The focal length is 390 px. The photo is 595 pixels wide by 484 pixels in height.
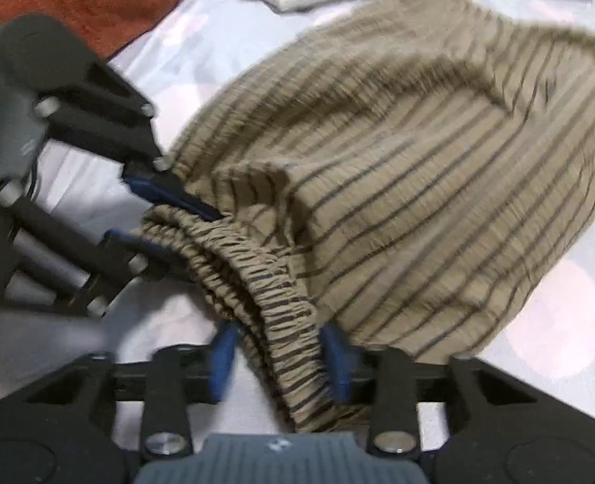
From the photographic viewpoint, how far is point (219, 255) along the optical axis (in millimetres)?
147

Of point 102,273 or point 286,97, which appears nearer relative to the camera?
point 102,273

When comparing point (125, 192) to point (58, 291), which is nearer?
point (58, 291)

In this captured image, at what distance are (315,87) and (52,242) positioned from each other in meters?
0.157

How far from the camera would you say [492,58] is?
0.727 feet

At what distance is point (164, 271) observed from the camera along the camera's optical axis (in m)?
0.173

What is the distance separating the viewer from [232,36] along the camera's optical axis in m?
0.329

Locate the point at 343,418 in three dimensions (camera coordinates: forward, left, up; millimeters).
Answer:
(123, -16, -61)

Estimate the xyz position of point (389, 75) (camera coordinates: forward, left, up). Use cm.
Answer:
(20.8, -5.4, 9.7)

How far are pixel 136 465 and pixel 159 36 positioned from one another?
403mm

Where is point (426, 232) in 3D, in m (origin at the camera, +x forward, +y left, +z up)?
(0.165, -0.057, 0.004)

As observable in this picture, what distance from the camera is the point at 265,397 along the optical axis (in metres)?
0.151

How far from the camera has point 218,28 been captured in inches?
13.42

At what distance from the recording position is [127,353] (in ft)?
0.556

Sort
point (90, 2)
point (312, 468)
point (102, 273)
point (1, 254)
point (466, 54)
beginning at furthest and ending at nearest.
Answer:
point (90, 2), point (466, 54), point (102, 273), point (1, 254), point (312, 468)

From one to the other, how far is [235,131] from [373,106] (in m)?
0.080

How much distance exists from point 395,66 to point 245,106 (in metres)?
0.092

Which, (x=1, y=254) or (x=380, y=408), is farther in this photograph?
(x=1, y=254)

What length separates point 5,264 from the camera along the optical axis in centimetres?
10.8

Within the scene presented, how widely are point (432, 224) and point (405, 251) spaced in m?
0.018

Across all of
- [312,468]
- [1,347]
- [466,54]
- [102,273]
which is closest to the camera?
[312,468]

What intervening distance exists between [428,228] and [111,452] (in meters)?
0.150

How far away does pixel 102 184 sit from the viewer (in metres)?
0.232
